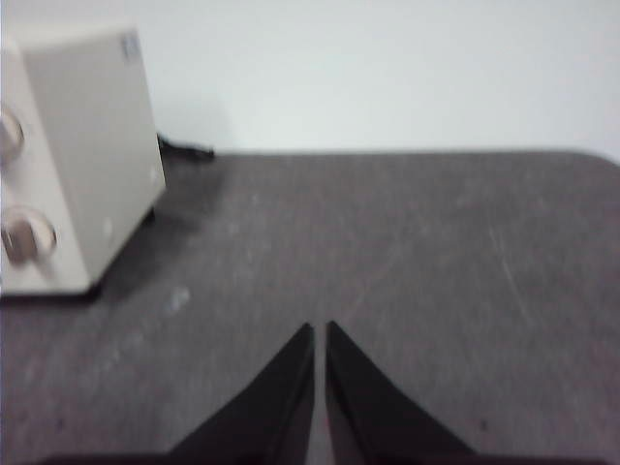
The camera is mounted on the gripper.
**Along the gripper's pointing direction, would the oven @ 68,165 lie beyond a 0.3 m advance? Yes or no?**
no

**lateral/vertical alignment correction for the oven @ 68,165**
left 0.168 m, up 0.007 m

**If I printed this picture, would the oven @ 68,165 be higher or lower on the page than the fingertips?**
higher

